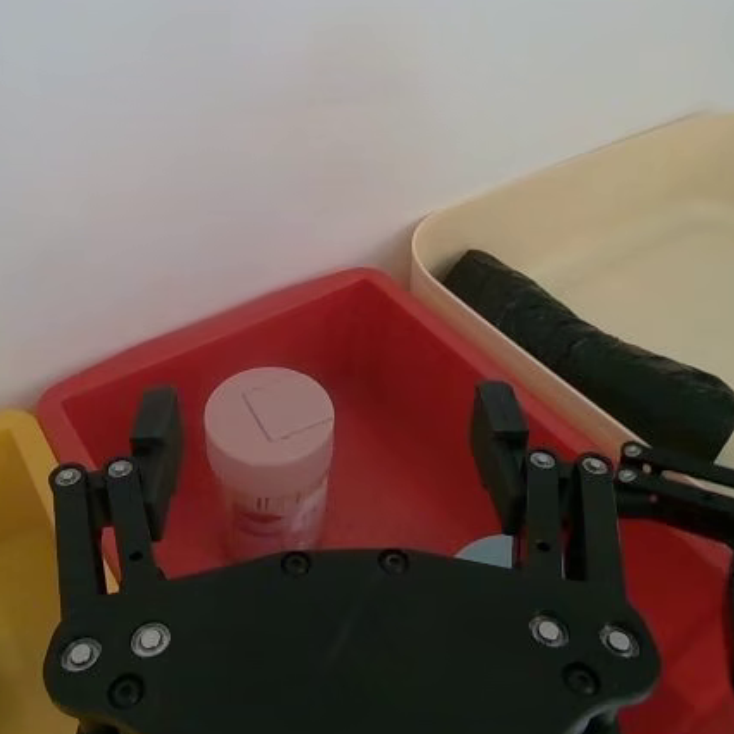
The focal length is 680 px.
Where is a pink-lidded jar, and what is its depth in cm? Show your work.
Pixel: (267, 416)
Edges: (214, 470), (331, 449)
Size in pixels = √((331 − 214)² + (470 − 449)²) = 119 px
True size ≈ 4.5 cm
Depth = focal length × true size ÷ size in pixels = 680 × 4.5 ÷ 119 = 25.7 cm
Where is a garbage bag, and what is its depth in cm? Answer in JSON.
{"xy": [681, 407], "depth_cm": 32.2}
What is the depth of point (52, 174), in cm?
24.2
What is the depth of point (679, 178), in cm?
53.3
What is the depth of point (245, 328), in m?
0.319
